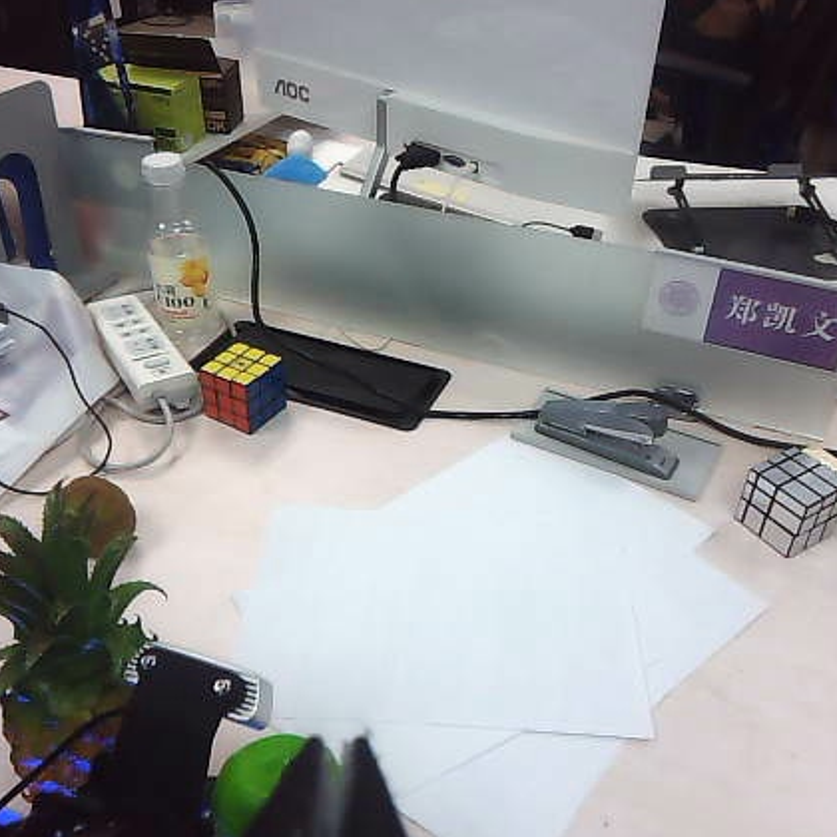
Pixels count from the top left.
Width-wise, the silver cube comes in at 3 in.
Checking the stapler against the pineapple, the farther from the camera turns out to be the stapler.
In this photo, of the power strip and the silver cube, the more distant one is the power strip.
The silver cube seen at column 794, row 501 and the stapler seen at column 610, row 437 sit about 7 in from each other.
